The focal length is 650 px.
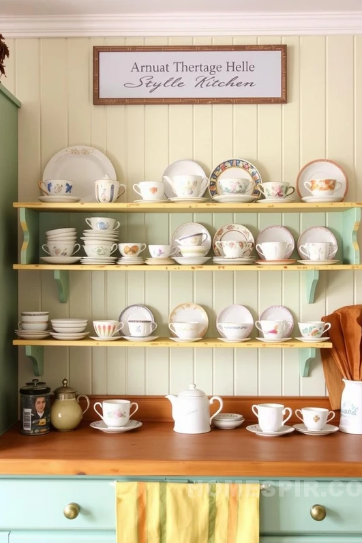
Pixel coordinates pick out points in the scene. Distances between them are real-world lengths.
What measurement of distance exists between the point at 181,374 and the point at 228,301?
349mm

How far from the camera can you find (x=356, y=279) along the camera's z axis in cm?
257

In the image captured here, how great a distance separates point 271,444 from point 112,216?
1.08m

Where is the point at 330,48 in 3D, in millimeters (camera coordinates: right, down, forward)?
(593, -886, 2581)

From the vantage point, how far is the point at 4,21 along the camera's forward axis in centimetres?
259

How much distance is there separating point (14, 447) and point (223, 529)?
2.45 ft

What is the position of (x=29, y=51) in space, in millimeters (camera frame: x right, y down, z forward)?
(-606, -880, 2614)

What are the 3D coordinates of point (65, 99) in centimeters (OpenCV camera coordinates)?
(-47, -69, 262)

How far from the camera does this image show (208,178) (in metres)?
2.58

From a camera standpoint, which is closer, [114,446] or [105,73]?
[114,446]

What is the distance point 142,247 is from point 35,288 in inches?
19.5

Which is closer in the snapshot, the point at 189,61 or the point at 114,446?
the point at 114,446

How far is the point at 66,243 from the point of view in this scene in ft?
8.04

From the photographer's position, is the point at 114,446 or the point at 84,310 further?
the point at 84,310

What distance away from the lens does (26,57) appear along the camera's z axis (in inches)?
103

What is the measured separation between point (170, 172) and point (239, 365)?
2.69 feet

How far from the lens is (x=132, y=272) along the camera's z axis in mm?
2608

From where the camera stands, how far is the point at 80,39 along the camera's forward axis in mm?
2617

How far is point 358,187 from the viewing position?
8.44 feet

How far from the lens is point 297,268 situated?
235cm

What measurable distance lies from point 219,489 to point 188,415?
381mm
